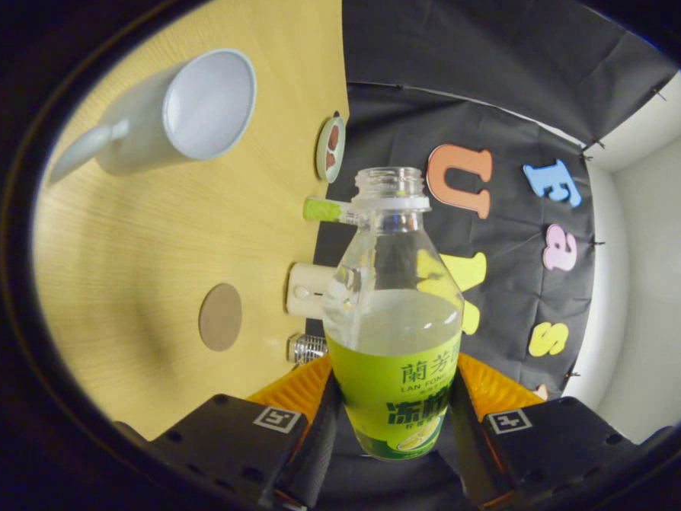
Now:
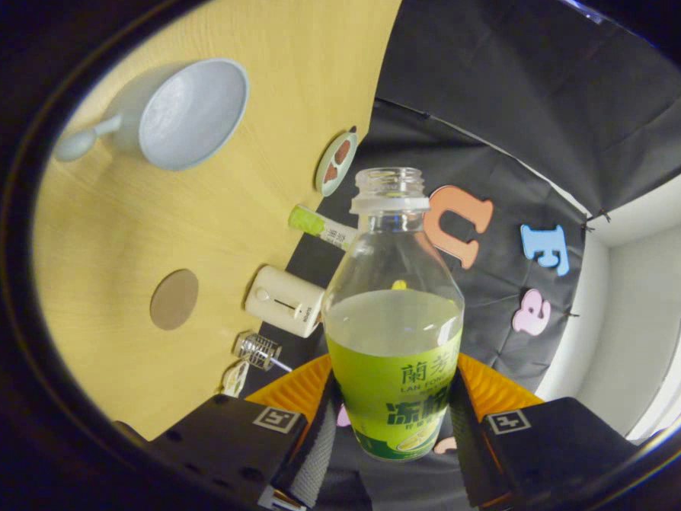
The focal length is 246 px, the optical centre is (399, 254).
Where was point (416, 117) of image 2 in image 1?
[390, 91]
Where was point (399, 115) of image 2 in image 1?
[374, 92]
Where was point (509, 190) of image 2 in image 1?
[501, 136]
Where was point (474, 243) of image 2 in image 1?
[484, 192]
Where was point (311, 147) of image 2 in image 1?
[305, 138]
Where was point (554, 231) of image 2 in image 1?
[556, 166]
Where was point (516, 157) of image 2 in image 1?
[496, 105]
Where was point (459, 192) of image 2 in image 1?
[455, 148]
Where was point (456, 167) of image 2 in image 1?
[444, 127]
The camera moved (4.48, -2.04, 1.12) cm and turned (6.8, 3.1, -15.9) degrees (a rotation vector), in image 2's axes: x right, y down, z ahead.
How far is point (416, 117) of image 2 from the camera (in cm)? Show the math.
Match in image 1: (390, 91)
Lens distortion: too large to triangulate
Estimated depth ≈ 91.9 cm
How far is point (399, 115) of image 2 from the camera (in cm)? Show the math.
Match in image 1: (374, 92)
Lens distortion: too large to triangulate
Estimated depth ≈ 90.3 cm
